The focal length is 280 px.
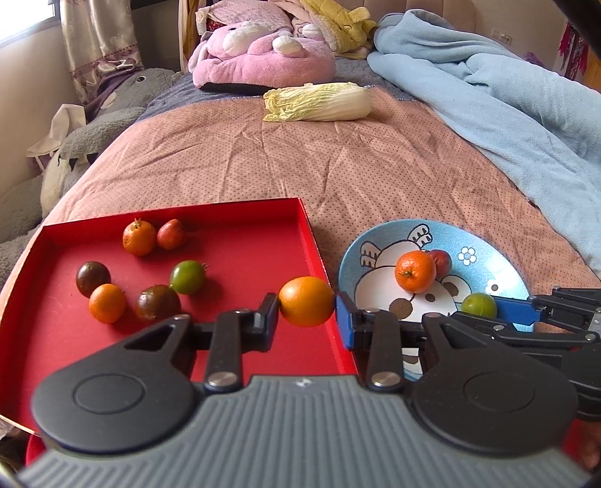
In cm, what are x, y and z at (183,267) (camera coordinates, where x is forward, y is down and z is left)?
(22.6, 3.2, 10.6)

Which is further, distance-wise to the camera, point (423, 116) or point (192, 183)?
point (423, 116)

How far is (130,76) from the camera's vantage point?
1012 mm

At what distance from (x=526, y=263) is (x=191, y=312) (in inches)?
15.44

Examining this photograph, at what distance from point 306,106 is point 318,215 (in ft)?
0.872

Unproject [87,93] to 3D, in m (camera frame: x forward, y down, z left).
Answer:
(1.005, -0.732, 1.153)

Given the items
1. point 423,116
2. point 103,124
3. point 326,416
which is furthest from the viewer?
point 103,124

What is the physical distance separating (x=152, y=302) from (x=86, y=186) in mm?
302

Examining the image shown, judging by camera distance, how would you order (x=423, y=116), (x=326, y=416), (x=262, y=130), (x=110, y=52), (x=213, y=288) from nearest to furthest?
(x=326, y=416), (x=213, y=288), (x=262, y=130), (x=423, y=116), (x=110, y=52)

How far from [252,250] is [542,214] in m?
0.456

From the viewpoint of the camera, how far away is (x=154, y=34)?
1380 mm

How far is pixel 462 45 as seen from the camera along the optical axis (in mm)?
564

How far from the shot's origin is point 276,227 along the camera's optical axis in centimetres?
30.2

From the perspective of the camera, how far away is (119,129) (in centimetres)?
71.9

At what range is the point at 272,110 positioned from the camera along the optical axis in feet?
1.655

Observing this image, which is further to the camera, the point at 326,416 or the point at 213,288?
the point at 213,288

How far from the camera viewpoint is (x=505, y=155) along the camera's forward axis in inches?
15.08

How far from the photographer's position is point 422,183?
37.7cm

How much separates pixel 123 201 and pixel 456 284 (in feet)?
1.390

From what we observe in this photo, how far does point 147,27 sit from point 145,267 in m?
1.989

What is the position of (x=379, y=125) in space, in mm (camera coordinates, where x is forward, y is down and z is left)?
(482, -198, -140)

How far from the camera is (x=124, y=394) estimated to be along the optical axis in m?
0.046
